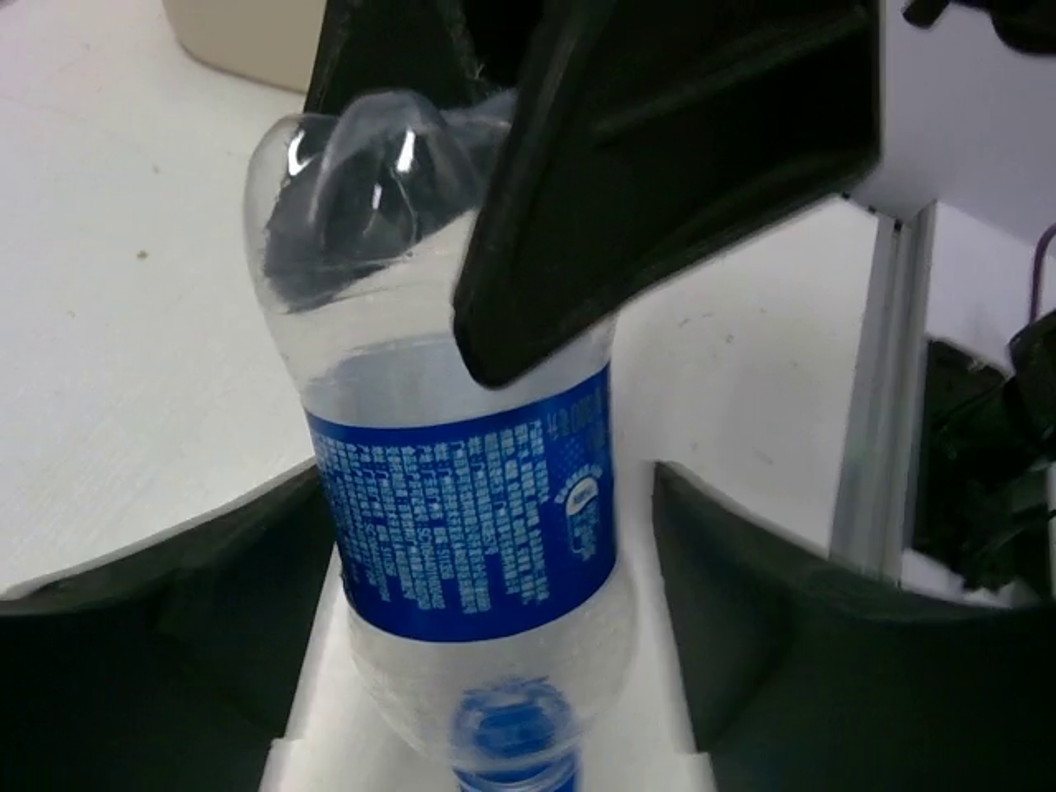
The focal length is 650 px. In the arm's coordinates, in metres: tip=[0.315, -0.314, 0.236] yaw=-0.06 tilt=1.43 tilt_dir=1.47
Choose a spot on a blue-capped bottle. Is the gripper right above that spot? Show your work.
Blue-capped bottle: at (471, 495)
Spot straight below the gripper: (492, 475)
Gap right in the picture ≈ -0.010 m
Gap up in the picture ≈ -0.019 m
Picture right, in the arm's axes = (cos(yaw), sin(yaw)) = (cos(-0.06), sin(-0.06)) = (0.998, -0.060)
Picture up, in the arm's axes = (-sin(yaw), cos(yaw)) = (0.060, 0.998)
Move = gap right × picture right + gap up × picture up = -0.010 × (0.998, -0.060) + (-0.019) × (0.060, 0.998) = (-0.011, -0.018) m
Target = tip + move = (0.315, -0.314) + (-0.011, -0.018) = (0.304, -0.332) m
Distance to move = √((-0.011)² + (-0.018)²) = 0.021 m
Lined up (within 0.02 m)? 0.021 ≥ 0.02, so no
